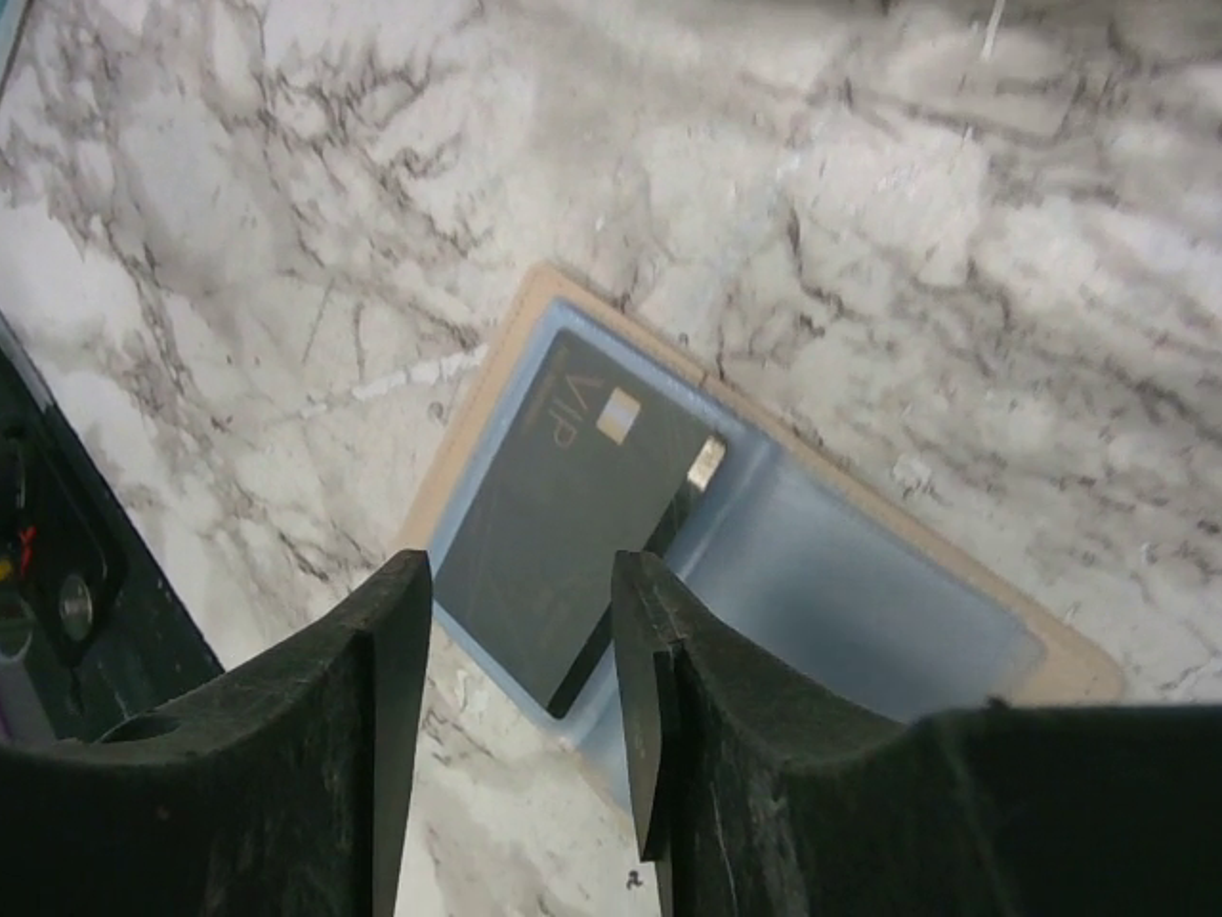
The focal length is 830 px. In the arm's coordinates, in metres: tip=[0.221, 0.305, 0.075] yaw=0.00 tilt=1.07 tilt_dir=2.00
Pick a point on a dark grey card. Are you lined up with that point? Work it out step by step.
Dark grey card: pixel (604, 467)
Spot straight below the gripper: (688, 548)
Gap right in the picture ≈ -0.016 m
Gap up in the picture ≈ 0.020 m
Picture right, in the arm's axes = (cos(yaw), sin(yaw)) = (cos(0.00), sin(0.00)) = (1.000, 0.000)
Picture up, in the arm's axes = (-sin(yaw), cos(yaw)) = (0.000, 1.000)
Move = gap right · picture right + gap up · picture up = -0.016 · (1.000, 0.000) + 0.020 · (0.000, 1.000) = (-0.016, 0.020) m
Goal = tip + move = (0.221, 0.305) + (-0.016, 0.020) = (0.205, 0.325) m
Length of the move = √((-0.016)² + 0.020²) = 0.026 m
Lined up (within 0.02 m)? 0.026 ≥ 0.02, so no
